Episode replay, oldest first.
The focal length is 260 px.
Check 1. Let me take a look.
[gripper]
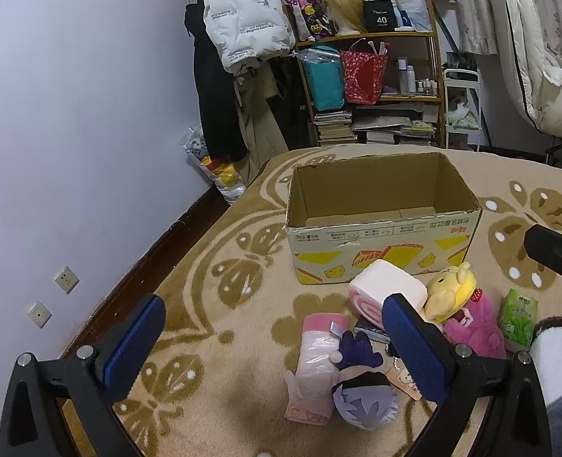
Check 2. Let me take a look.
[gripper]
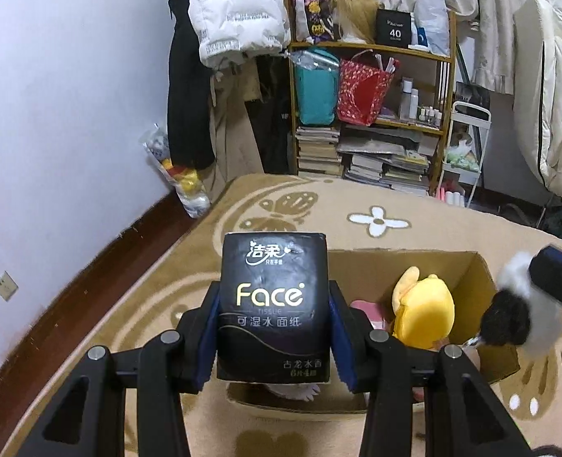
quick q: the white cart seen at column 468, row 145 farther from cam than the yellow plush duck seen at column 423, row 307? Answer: yes
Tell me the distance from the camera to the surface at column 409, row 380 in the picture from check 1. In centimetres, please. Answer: about 22.0 cm
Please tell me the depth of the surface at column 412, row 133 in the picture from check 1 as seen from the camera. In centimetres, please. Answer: about 112.9 cm
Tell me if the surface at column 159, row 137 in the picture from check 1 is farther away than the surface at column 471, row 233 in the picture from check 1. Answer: yes
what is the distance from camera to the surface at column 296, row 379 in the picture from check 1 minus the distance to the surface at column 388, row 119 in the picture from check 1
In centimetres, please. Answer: about -91.8 cm
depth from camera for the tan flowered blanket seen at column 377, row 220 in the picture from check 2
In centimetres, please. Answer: about 45.2 cm
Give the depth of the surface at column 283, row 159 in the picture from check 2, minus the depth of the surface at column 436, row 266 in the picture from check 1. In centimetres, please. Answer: 91.7 cm
